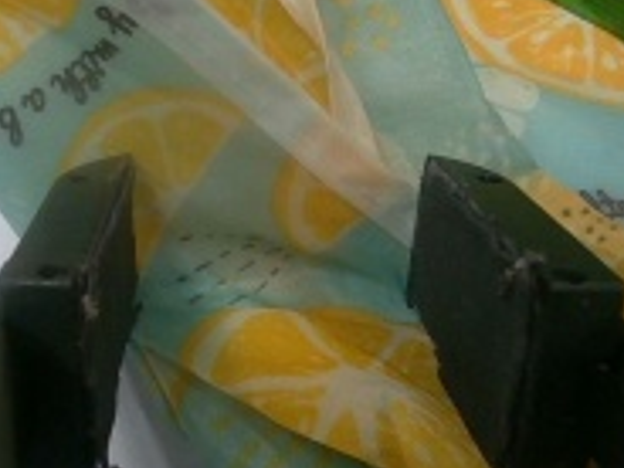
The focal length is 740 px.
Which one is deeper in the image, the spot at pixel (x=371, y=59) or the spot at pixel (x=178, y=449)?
The spot at pixel (x=371, y=59).
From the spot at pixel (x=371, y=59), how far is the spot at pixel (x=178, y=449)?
~0.075 m.
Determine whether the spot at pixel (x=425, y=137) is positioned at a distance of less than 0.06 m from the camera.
No.
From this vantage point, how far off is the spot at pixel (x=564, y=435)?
~0.073 m.
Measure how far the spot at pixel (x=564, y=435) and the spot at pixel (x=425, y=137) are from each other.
~0.057 m.
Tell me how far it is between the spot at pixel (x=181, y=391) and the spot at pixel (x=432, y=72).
~0.068 m.
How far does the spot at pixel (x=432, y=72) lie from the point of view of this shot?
~0.126 m.
